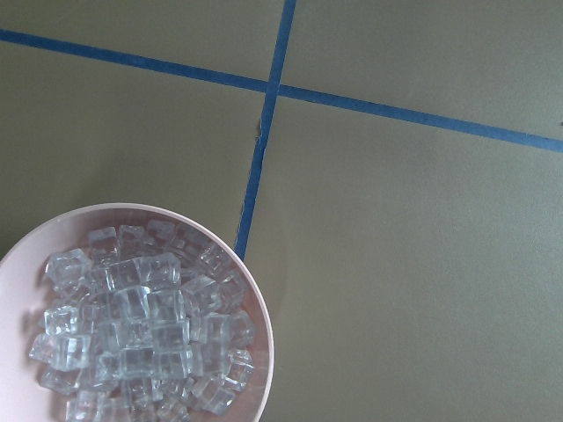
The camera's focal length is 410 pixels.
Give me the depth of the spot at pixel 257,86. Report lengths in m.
0.363 m
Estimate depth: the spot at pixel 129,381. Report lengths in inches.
12.3 in
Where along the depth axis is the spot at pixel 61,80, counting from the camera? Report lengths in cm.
36.2 cm
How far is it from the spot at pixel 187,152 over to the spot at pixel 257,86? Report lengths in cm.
8.6 cm
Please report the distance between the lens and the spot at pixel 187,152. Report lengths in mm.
364 mm
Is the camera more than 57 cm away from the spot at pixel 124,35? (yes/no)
No
